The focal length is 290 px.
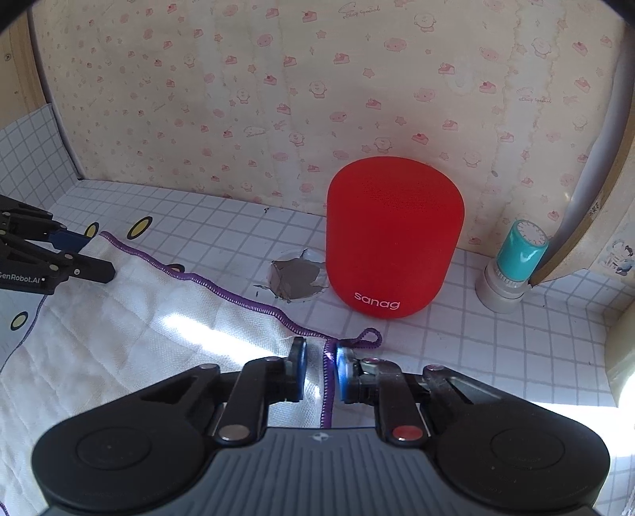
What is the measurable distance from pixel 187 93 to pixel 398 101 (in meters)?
0.167

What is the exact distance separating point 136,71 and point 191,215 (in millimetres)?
155

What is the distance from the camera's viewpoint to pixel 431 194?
140mm

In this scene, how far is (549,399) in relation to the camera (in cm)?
13.6

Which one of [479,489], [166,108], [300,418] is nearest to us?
[479,489]

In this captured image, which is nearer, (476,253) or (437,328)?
(437,328)

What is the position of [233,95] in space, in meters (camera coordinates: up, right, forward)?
(0.133, -0.063, 0.183)

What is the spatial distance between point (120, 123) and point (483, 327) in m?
0.386

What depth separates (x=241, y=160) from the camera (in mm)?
235

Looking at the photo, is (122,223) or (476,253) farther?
(122,223)

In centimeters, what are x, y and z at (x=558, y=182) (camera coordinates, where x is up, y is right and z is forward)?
(6.3, 16.1, 14.4)

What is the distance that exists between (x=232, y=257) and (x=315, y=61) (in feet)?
0.503

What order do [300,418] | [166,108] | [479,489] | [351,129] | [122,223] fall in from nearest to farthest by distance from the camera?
[479,489] < [300,418] < [351,129] < [166,108] < [122,223]

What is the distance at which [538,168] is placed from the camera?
0.474ft

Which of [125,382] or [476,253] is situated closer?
[125,382]

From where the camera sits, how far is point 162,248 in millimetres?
232

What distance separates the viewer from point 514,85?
4.44 inches

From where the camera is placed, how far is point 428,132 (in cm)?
15.8

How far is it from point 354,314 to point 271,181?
0.439 ft

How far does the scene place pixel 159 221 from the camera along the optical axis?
25.6cm

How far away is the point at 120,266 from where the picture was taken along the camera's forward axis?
8.56 inches

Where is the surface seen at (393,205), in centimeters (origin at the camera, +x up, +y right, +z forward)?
(3.4, 3.5, 13.6)

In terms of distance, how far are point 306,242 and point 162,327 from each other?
126 mm
